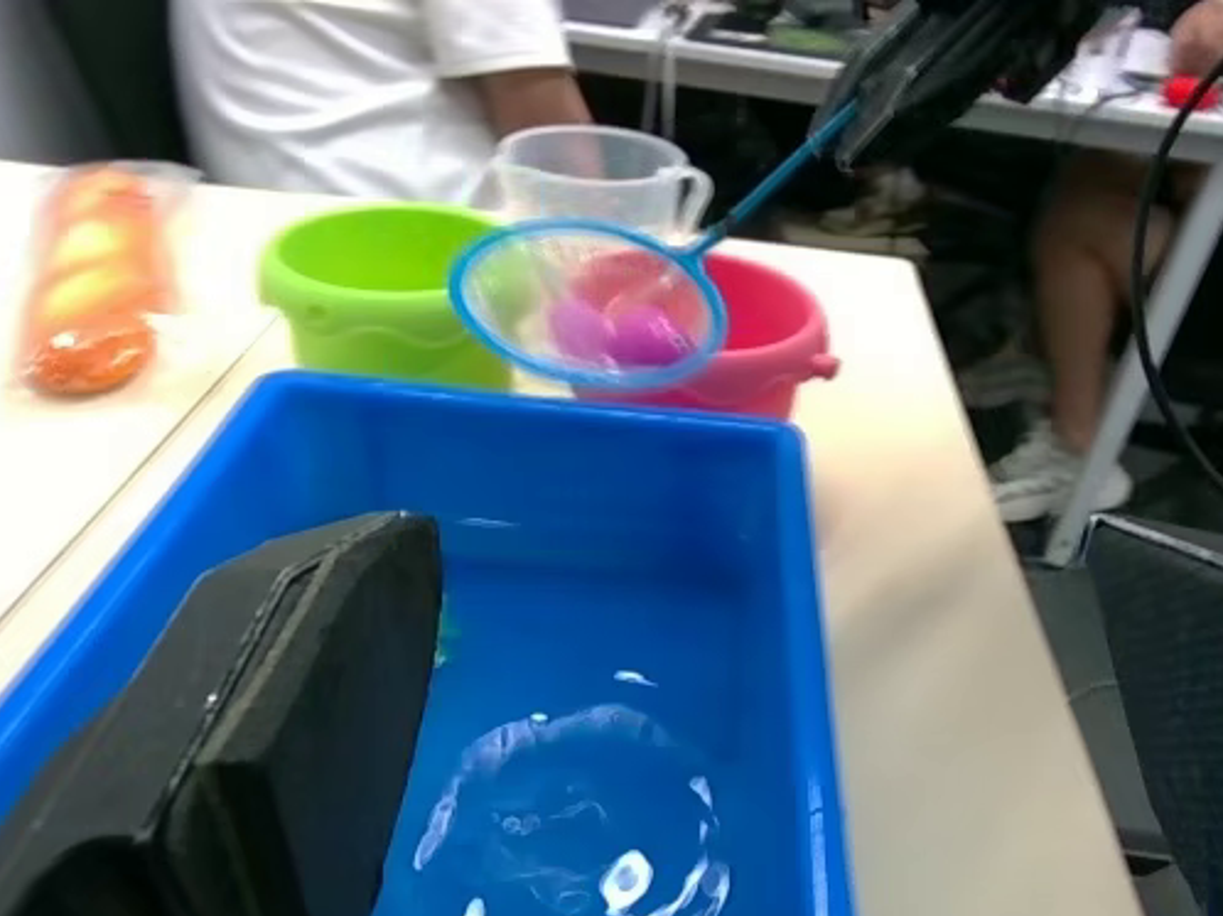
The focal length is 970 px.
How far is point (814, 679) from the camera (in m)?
0.246
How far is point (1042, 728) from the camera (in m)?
0.359
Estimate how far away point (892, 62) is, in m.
0.300
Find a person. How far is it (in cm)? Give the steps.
Position in the image: (379, 74)
Endpoints: (180, 101), (585, 101)
Apparent size = 585 − 180 = 405 px
Real size ≈ 37.8 cm
Distance from the camera = focal length × real size ÷ apparent size = 970 × 37.8 ÷ 405 = 90.5 cm
